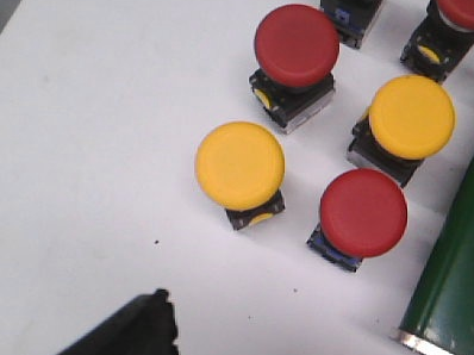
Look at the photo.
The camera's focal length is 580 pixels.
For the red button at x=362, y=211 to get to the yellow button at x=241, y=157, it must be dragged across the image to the left.
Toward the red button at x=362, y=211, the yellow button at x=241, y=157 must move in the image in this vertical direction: down.
